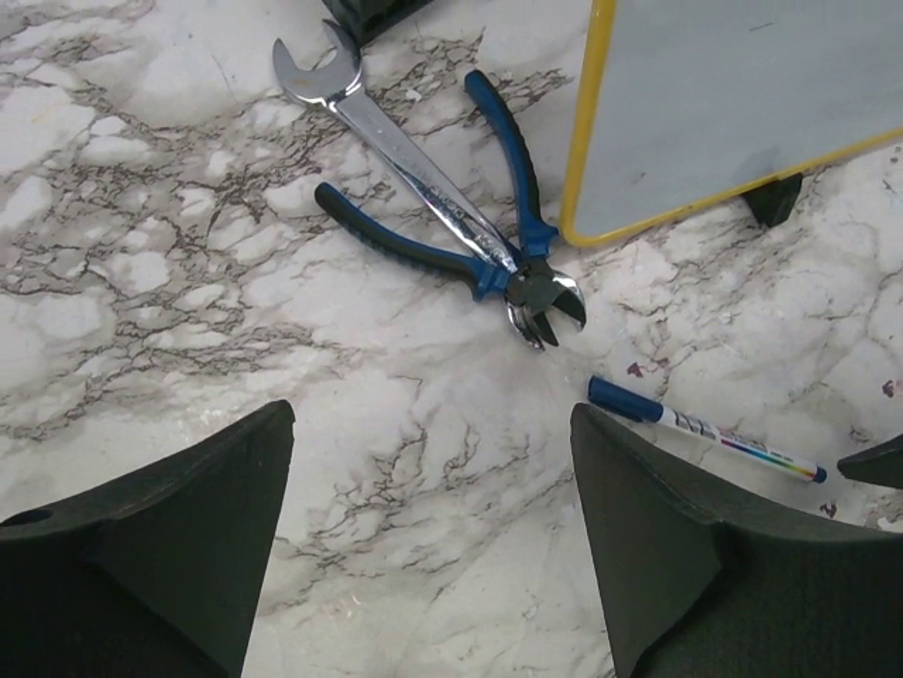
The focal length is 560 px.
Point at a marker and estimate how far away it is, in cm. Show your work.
Position in the image: (706, 428)
Edges: (589, 388), (823, 482)
Apparent span = sqrt((823 - 589)**2 + (482 - 388)**2) = 252 px
Real span ~ 14.3 cm
Distance = focal length * real span / apparent span = 560 * 14.3 / 252 = 31.8 cm
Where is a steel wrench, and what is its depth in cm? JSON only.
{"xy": [383, 127], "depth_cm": 29.8}
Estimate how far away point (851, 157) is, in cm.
32.7
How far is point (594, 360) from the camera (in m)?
0.303
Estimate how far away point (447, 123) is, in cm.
30.7
